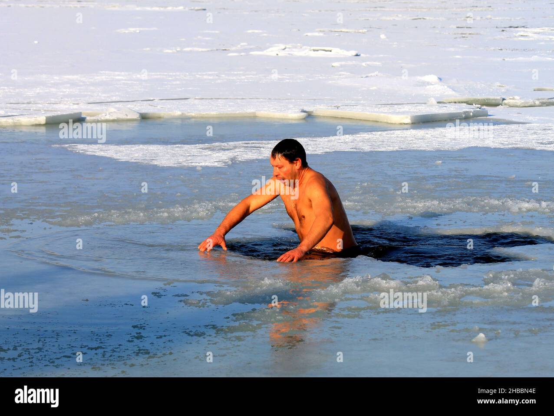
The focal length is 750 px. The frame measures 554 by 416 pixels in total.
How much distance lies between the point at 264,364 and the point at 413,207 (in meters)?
3.56

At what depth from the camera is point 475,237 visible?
18.3ft

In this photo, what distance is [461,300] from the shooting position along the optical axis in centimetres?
395

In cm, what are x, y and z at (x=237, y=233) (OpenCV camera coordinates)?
(-30, 19, 565)

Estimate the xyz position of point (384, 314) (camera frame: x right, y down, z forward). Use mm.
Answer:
(539, 534, 3753)

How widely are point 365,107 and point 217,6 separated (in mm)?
30342

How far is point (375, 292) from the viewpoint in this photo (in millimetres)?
4103

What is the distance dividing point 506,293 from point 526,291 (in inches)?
4.8

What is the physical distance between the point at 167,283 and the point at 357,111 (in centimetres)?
792

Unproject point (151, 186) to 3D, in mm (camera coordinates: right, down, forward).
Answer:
(-1176, -199, 7017)

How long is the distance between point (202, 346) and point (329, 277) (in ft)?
4.39

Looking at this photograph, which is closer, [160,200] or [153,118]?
[160,200]

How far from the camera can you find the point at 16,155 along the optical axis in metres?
8.37

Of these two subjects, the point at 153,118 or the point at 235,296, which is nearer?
the point at 235,296

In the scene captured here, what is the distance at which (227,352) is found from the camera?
126 inches

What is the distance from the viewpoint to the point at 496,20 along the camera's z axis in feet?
109

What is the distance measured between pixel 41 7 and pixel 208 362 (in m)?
37.7

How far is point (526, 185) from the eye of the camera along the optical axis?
7107 mm

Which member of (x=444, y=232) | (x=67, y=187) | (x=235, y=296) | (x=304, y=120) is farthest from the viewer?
(x=304, y=120)

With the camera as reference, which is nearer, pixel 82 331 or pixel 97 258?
pixel 82 331

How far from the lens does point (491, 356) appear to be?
315 centimetres

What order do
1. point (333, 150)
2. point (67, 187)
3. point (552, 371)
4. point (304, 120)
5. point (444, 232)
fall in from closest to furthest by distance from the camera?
point (552, 371)
point (444, 232)
point (67, 187)
point (333, 150)
point (304, 120)

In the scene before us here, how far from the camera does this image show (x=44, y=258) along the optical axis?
477cm
